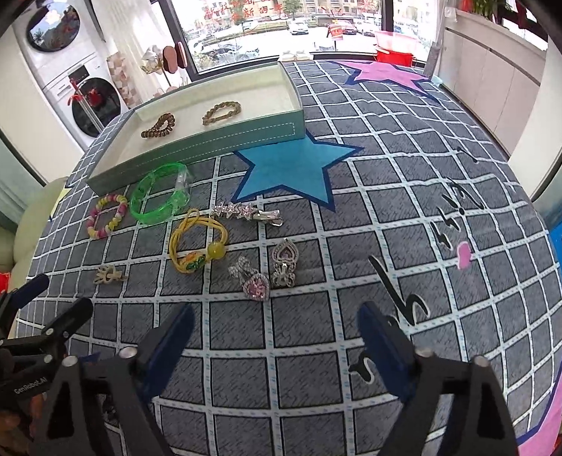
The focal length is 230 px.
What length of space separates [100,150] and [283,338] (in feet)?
1.605

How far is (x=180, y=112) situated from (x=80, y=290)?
0.306 metres

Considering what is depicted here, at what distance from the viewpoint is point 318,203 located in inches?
7.12

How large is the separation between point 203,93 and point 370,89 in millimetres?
275

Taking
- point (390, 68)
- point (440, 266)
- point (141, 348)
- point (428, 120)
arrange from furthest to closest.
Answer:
point (390, 68) > point (428, 120) > point (440, 266) > point (141, 348)

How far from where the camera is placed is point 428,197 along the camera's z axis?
169 mm

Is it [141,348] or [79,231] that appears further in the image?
[79,231]

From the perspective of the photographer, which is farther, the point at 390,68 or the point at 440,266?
the point at 390,68

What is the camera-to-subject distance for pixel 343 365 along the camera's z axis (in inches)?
4.49

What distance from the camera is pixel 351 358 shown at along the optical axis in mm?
116

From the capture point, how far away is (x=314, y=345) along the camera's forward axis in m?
0.124

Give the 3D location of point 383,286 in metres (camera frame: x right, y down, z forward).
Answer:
(0.067, 0.037, 0.137)

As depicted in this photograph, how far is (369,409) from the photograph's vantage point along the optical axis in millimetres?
95

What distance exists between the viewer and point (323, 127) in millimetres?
239

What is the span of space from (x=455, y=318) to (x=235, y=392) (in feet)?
0.503

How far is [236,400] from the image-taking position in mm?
109

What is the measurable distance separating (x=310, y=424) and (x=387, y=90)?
0.411m

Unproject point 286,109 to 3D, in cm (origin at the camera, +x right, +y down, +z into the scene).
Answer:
(0.8, -15.2, 26.8)

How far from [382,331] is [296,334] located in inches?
2.57

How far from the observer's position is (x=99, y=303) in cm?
15.6

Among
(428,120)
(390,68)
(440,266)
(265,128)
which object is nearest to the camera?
(440,266)

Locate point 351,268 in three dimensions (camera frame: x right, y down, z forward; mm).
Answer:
(47, 26, 147)
